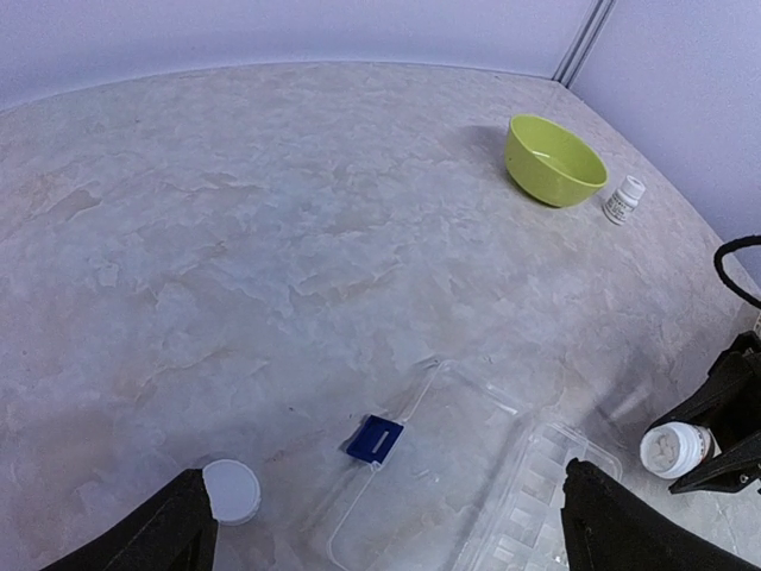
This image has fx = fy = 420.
Question: If you cut the photo in half but wanted to keep the round white cap seen at 233,490, which half would you throw away, left or right?
Answer: Right.

Question: Numbering them 1 and 2 from the left in this photo, which gets number 1, the round white cap seen at 233,490 or the small white bottle seen at 627,195?
Answer: The round white cap.

Question: Suppose the gripper picks items starting from the bottom of the frame and working up. Which of the small white bottle seen at 627,195 or the round white cap seen at 233,490 does it pick first?
Answer: The round white cap.

Question: Relative to the green bowl seen at 566,161, is the camera's pointing error a rightward one?
Answer: No.

Question: Which way should the wrist camera pan, right or left, to push the green bowl seen at 566,161 out of the image soonest?
Answer: Left.

Question: If the small white bottle seen at 627,195 slid sideways at a constant speed, which way, left or right, would get it out of the photo later?
Answer: Left.

